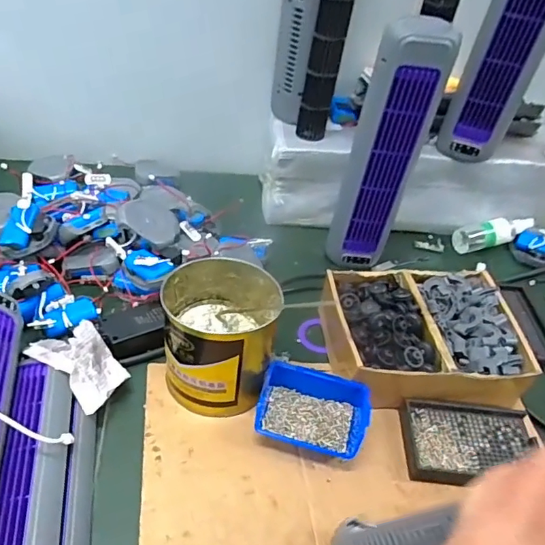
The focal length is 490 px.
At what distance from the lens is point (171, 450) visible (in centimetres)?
47.3

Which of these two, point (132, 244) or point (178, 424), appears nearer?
point (178, 424)

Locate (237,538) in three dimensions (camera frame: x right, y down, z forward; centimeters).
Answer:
(-3.3, 24.6, 41.8)

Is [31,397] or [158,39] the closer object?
[31,397]

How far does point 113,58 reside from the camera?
3.088 ft

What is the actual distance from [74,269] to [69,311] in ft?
0.287

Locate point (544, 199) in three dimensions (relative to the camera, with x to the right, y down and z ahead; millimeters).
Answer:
(420, -102, 855)

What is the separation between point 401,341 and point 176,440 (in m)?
0.267

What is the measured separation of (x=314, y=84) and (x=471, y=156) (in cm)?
24.7

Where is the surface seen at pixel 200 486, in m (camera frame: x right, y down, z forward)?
(-0.072, 0.211, 0.450)

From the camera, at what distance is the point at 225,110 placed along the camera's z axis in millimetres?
958

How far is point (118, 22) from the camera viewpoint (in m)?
0.937

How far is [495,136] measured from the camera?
0.755 meters

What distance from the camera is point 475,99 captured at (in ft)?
2.429

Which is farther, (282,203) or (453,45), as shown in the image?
(282,203)

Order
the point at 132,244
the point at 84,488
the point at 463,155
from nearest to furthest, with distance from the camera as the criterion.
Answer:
the point at 84,488 < the point at 132,244 < the point at 463,155

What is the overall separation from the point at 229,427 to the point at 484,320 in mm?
317

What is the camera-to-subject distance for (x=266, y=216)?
2.646ft

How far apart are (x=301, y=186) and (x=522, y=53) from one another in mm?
307

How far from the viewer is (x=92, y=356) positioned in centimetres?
50.8

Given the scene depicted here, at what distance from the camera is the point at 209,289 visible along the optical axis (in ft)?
1.842

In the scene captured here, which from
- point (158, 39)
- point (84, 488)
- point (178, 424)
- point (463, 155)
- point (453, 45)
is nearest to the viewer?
point (84, 488)

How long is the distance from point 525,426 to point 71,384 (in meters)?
0.491
